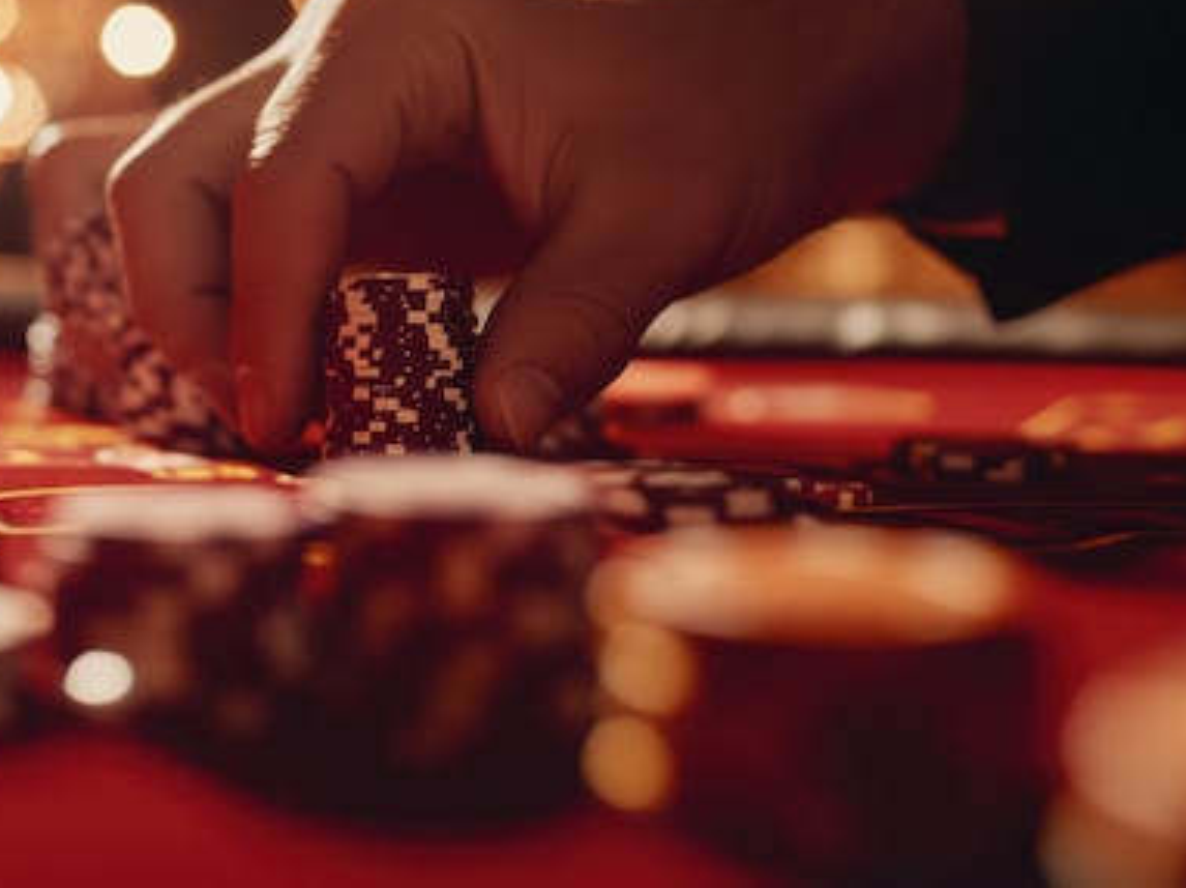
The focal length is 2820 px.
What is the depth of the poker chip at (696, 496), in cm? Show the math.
Edge pixels: (598, 498), (785, 498)
True size ≈ 3.5 cm
Size in pixels = 785 - 598 = 187 px
Depth = focal length * true size / size in pixels = 2820 * 3.5 / 187 = 52.8 cm
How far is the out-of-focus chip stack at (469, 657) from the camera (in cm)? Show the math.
Edge pixels: (450, 455), (450, 816)
True size ≈ 4.7 cm
Size in pixels = 816 - 455 = 361 px
Depth = focal length * true size / size in pixels = 2820 * 4.7 / 361 = 36.7 cm
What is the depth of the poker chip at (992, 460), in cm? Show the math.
Edge pixels: (891, 457), (1069, 465)
True size ≈ 3.8 cm
Size in pixels = sqrt((1069 - 891)^2 + (465 - 457)^2) = 178 px
Depth = focal length * true size / size in pixels = 2820 * 3.8 / 178 = 60.2 cm
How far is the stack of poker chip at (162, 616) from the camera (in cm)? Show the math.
Edge pixels: (182, 485), (182, 746)
True size ≈ 3.5 cm
Size in pixels = 746 - 485 = 261 px
Depth = focal length * true size / size in pixels = 2820 * 3.5 / 261 = 37.8 cm
